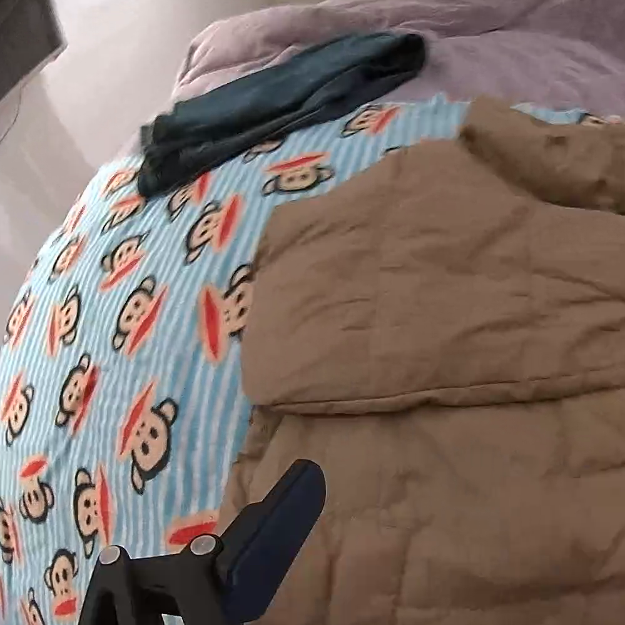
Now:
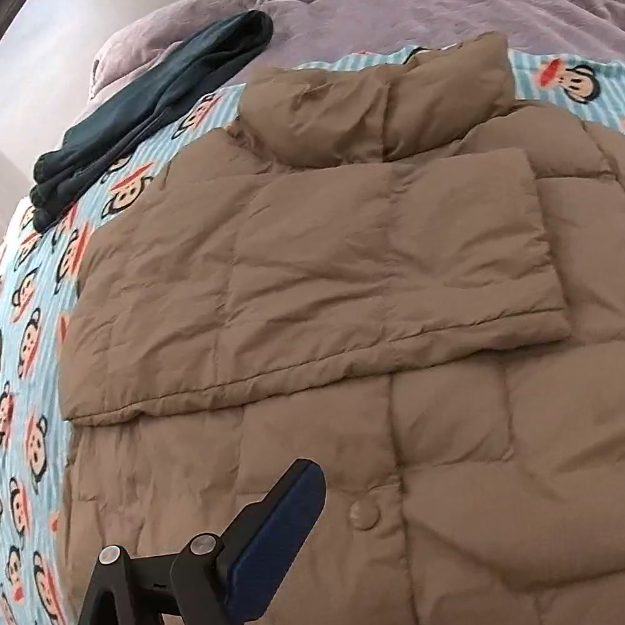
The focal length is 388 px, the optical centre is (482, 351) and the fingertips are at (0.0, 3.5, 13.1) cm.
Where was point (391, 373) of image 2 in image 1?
out of view
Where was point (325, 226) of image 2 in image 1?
[611, 259]
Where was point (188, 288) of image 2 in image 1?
[485, 283]
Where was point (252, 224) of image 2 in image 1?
[541, 241]
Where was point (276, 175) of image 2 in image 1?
[535, 202]
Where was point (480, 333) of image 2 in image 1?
out of view
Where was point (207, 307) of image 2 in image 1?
[513, 305]
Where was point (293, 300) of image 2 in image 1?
[605, 314]
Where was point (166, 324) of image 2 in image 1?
[471, 313]
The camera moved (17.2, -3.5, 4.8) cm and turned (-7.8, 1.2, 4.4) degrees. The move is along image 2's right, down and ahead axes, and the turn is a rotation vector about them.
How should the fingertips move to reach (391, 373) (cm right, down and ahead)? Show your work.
Match in image 1: out of view, so can't triangulate
Estimated depth ≈ 18.8 cm
Right of the camera = (x - centre x) × depth / focal length = (391 - 482) × 18.8 / 388 = -4.4 cm
Down from the camera = (y - centre y) × depth / focal length = (373 - 351) × 18.8 / 388 = 1.1 cm
From the fingertips = (right, down, depth) - fingertips = (-4.4, 1.1, 18.8) - (0.0, 3.5, 13.1) = (-4.4, -2.4, 5.7) cm
Between the fingers? no
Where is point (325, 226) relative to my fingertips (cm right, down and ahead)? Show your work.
Match in image 1: (611, 259)
Lens distortion: too large to triangulate
Estimated depth ≈ 20.4 cm
Right of the camera ≈ -9.2 cm
Down from the camera ≈ -7.3 cm
From the fingertips = (right, down, depth) - fingertips = (-9.2, -7.3, 20.4) - (0.0, 3.5, 13.1) = (-9.2, -10.8, 7.3) cm
Between the fingers? no
